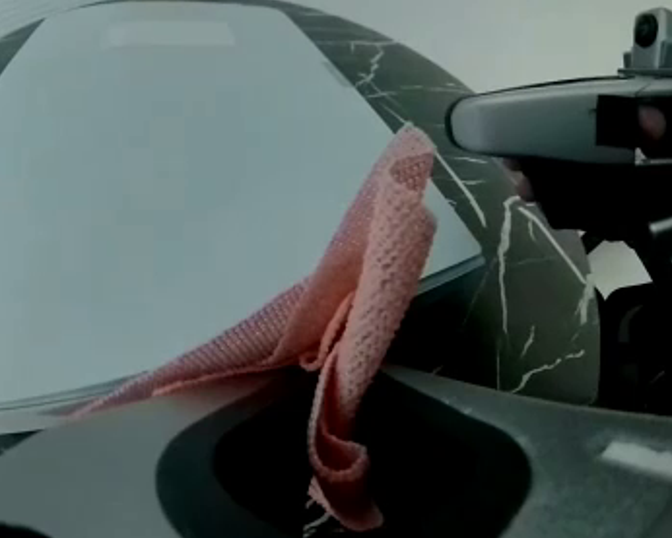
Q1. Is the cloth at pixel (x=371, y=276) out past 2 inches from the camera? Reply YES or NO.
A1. YES

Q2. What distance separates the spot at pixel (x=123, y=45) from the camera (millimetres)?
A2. About 127 millimetres

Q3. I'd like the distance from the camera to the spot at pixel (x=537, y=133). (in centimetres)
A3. About 9.2 centimetres

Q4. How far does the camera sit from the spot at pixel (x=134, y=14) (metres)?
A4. About 0.148 metres

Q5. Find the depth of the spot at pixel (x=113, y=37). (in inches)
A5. About 5.0 inches

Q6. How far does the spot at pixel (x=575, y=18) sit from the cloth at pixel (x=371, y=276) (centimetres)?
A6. About 77.1 centimetres

